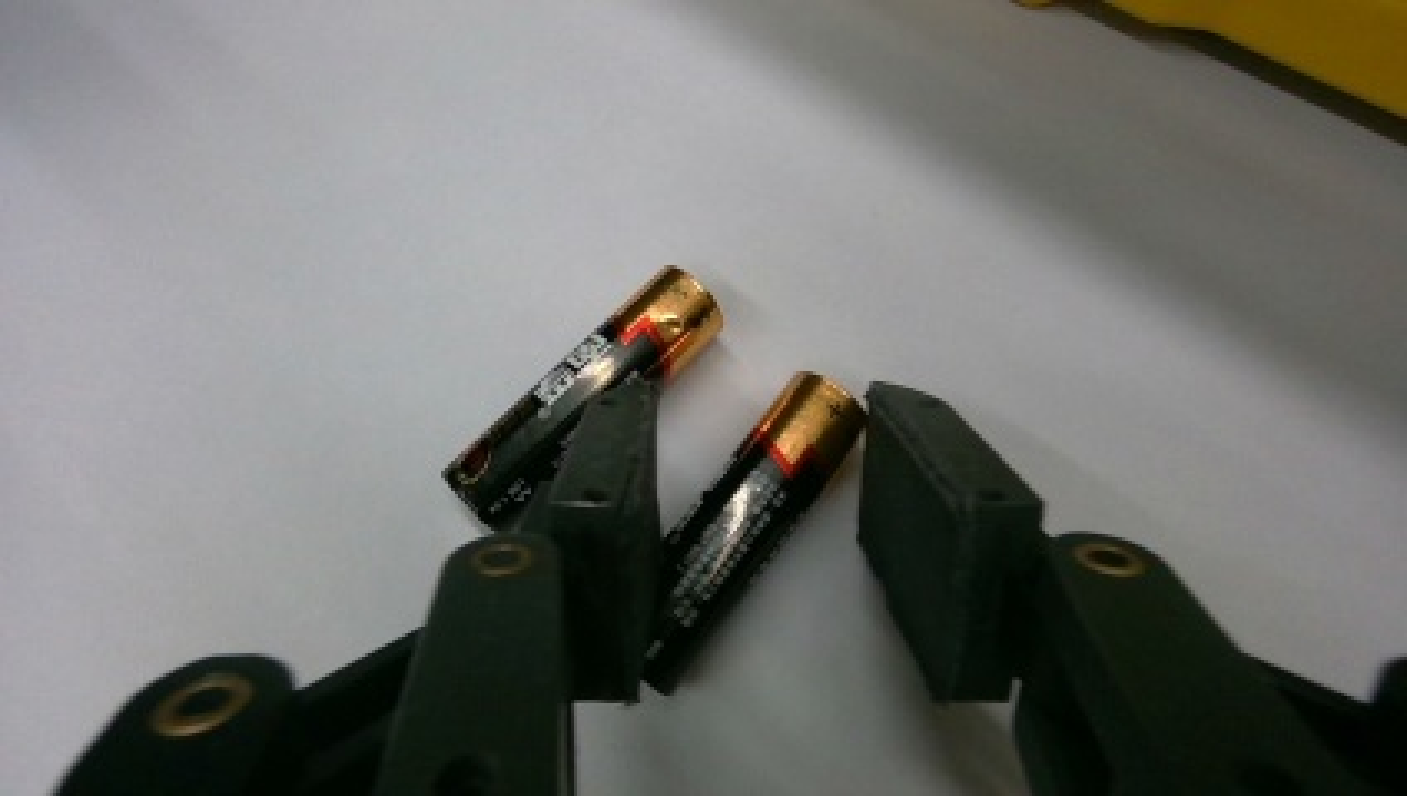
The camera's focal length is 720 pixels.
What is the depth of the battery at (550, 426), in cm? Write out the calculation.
True size ≈ 4.8 cm
Opposite edges: (466, 503), (705, 289)
Apparent size = √((705 - 466)² + (503 - 289)²) = 321 px
Depth = focal length × true size / apparent size = 720 × 4.8 / 321 = 10.8 cm
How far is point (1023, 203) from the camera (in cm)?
12.9
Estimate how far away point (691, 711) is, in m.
0.099
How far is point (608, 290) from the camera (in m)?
0.128
